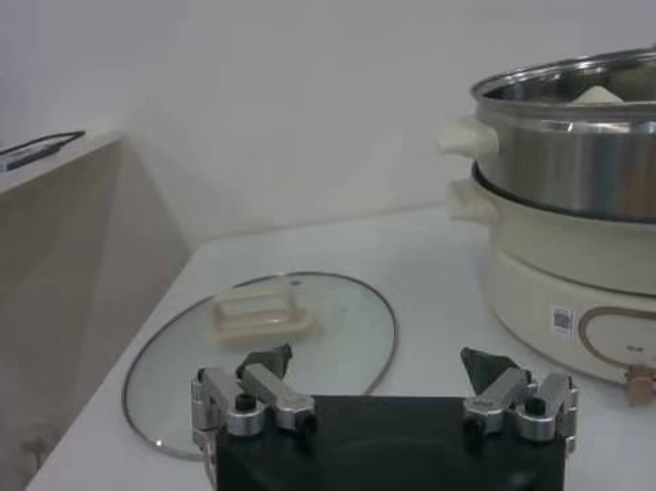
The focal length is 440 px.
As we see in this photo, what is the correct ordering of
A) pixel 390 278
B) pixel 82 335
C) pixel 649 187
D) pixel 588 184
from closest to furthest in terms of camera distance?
pixel 649 187
pixel 588 184
pixel 390 278
pixel 82 335

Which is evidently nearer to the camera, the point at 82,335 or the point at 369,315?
the point at 369,315

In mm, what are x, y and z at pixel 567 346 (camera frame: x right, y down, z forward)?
(192, 81, 337)

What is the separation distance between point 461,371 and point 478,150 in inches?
7.62

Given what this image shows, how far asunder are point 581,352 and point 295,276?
358 mm

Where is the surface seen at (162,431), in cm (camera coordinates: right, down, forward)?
(-14.3, 16.1, 38.9)

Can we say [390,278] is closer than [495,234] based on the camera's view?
No

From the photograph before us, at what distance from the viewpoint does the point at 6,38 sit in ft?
2.207

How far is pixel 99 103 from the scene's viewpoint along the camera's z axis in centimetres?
70.2

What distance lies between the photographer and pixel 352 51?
0.631 m

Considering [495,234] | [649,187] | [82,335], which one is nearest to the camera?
[649,187]

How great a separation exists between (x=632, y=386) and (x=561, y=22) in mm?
510

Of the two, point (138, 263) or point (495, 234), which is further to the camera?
point (138, 263)

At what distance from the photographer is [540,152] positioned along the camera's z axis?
0.938 feet

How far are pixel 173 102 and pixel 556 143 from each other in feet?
1.925

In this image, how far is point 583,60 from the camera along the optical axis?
436 millimetres

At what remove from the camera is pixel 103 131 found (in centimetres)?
71.9

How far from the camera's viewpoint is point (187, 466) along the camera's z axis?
35.4 cm

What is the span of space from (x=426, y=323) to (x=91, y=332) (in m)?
0.732

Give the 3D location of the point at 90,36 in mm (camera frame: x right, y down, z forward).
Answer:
(-343, -303, 659)

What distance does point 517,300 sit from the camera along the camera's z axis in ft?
1.212

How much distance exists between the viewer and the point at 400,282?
53.5cm

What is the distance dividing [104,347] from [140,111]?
495mm
